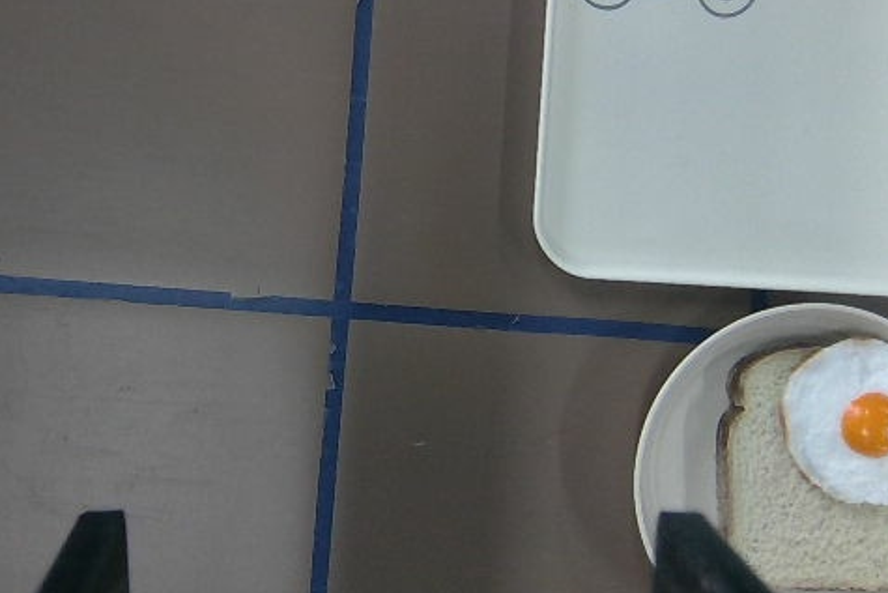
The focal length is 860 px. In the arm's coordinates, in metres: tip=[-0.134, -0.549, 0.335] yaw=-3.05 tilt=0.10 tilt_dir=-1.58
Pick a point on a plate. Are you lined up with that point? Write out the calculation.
Plate: pixel (726, 143)
Where the gripper would land: (334, 321)
Error right in the picture ≈ 0.226 m
Error up in the picture ≈ 0.099 m
Picture right, in the arm's axes = (cos(yaw), sin(yaw)) = (cos(-3.05), sin(-3.05)) = (-0.996, -0.091)
Picture up, in the arm's axes = (-sin(yaw), cos(yaw)) = (0.091, -0.996)
Move = error right * picture right + error up * picture up = 0.226 * (-0.996, -0.091) + 0.099 * (0.091, -0.996) = (-0.216, -0.119) m
New position = tip + move = (-0.134, -0.549) + (-0.216, -0.119) = (-0.350, -0.668) m
Distance to move = sqrt((-0.216)^2 + (-0.119)^2) = 0.247 m
Lined up (within 0.02 m)? 0.247 >= 0.02, so no
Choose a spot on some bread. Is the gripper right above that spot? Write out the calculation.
Bread: pixel (804, 541)
Where the gripper would land: (334, 321)
Error right in the picture ≈ 0.261 m
Error up in the picture ≈ -0.125 m
Picture right, in the arm's axes = (cos(yaw), sin(yaw)) = (cos(-3.05), sin(-3.05)) = (-0.996, -0.091)
Picture up, in the arm's axes = (-sin(yaw), cos(yaw)) = (0.091, -0.996)
Move = error right * picture right + error up * picture up = 0.261 * (-0.996, -0.091) + (-0.125) * (0.091, -0.996) = (-0.271, 0.101) m
New position = tip + move = (-0.134, -0.549) + (-0.271, 0.101) = (-0.405, -0.448) m
Distance to move = sqrt((-0.271)^2 + 0.101^2) = 0.289 m
Lined up (within 0.02 m)? 0.289 >= 0.02, so no
